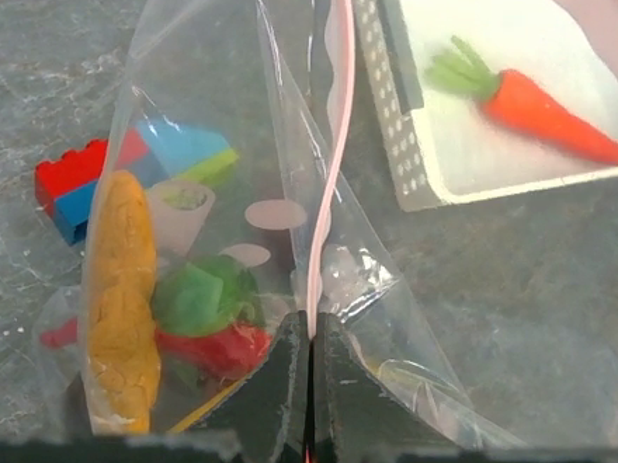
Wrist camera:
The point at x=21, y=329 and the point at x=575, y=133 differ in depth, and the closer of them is the point at x=21, y=329.
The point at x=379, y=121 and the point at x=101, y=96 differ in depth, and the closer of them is the point at x=101, y=96.
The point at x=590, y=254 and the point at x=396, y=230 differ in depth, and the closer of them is the point at x=396, y=230.
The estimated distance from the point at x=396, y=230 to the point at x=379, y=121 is 86 mm.
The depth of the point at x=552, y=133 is 516 mm.
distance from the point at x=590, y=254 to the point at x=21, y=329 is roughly 449 mm
